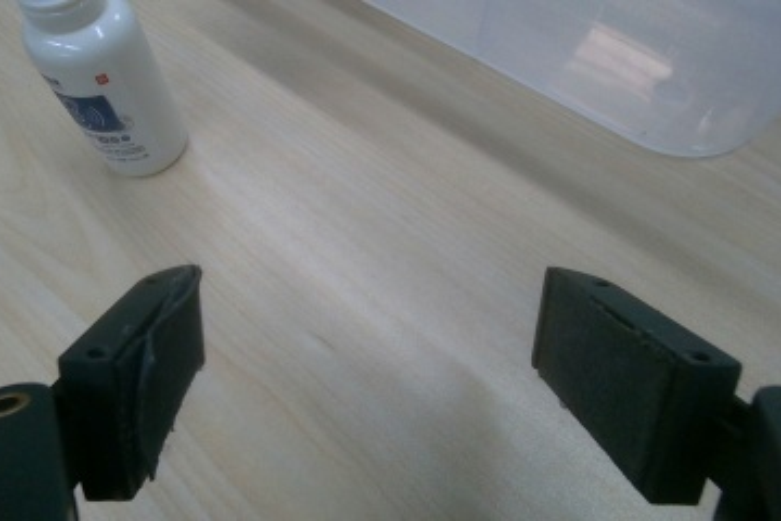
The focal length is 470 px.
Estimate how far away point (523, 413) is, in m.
0.123
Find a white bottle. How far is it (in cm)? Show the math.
Location: (87, 48)
Opposite edges: (58, 99), (153, 56)
Apparent size = √((153 - 58)² + (99 - 56)²) = 104 px
Real size ≈ 2.9 cm
Distance = focal length × real size / apparent size = 470 × 2.9 / 104 = 13.1 cm
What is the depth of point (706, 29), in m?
0.182
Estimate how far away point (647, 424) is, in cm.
6.8
